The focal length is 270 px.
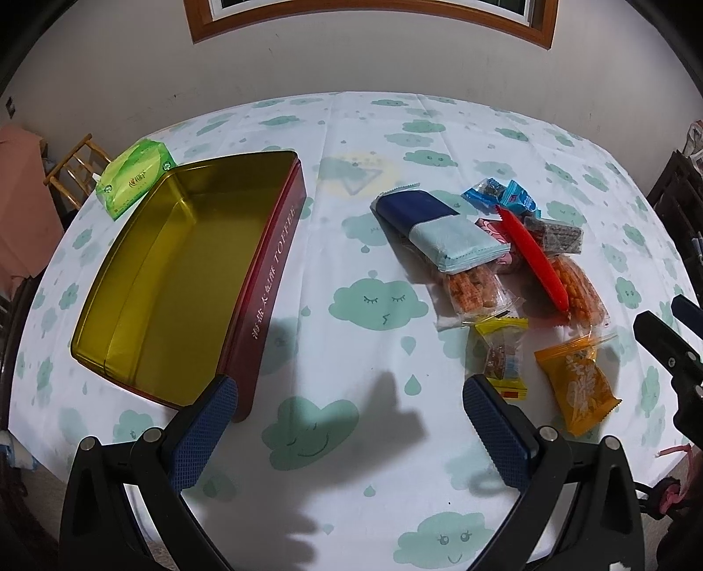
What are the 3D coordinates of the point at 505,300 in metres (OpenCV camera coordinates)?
(0.115, 0.001, 0.178)

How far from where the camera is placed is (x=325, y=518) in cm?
12.8

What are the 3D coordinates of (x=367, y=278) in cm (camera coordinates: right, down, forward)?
(1.4, -1.6, 21.2)

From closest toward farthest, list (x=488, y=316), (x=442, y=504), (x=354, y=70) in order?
(x=442, y=504) < (x=488, y=316) < (x=354, y=70)

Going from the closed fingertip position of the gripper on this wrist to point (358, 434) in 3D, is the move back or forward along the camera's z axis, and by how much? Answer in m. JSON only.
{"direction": "forward", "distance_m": 0.026}

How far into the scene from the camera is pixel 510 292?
20.1cm

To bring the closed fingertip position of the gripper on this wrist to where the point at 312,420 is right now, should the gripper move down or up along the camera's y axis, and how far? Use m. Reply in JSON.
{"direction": "down", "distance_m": 0.044}

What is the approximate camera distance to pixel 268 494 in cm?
13.6

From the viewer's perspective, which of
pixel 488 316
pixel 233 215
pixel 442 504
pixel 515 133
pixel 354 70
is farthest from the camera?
pixel 354 70

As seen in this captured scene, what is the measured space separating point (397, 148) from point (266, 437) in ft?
1.125

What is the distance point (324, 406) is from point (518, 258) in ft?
0.621

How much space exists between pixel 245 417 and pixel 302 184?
20.7cm

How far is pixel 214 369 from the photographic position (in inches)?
7.08

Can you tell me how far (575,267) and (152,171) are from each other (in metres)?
0.542

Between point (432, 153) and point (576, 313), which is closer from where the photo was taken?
point (576, 313)

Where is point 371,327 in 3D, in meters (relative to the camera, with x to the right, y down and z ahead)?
(0.015, 0.020, 0.192)

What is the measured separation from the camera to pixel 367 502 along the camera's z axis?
0.133 metres

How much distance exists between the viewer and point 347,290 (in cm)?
20.7

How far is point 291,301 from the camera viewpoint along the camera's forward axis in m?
0.205

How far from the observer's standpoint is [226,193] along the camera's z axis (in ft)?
0.855

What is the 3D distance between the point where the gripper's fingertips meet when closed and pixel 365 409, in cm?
5.1

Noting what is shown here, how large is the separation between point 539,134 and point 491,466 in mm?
575

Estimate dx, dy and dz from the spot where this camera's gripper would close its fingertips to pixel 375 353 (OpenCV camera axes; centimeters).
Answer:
(1.7, 0.3, 5.2)

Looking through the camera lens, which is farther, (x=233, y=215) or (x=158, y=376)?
(x=233, y=215)

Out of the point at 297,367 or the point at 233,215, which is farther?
the point at 233,215

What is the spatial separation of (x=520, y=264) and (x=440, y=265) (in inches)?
3.42

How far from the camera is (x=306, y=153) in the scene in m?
0.308
